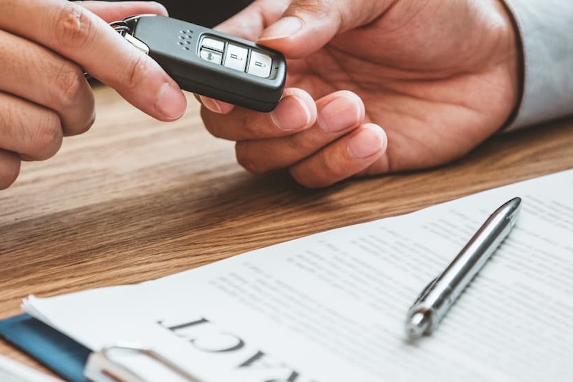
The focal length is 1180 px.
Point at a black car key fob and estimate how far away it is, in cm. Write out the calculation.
Location: (209, 61)
Edge pixels: (114, 23), (281, 90)
Size in pixels = √((281 − 114)² + (90 − 23)²) = 180 px
True size ≈ 8.2 cm
Distance from the camera = focal length × true size / size in pixels = 1180 × 8.2 / 180 = 53.8 cm
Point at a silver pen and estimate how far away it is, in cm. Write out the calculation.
Location: (460, 271)
Edge pixels: (407, 337), (520, 198)
Size in pixels = √((520 − 407)² + (337 − 198)²) = 179 px
True size ≈ 7.2 cm
Distance from the camera = focal length × true size / size in pixels = 1180 × 7.2 / 179 = 47.5 cm
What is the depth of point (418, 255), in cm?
50.8
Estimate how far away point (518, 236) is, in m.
0.52
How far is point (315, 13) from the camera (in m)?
0.59
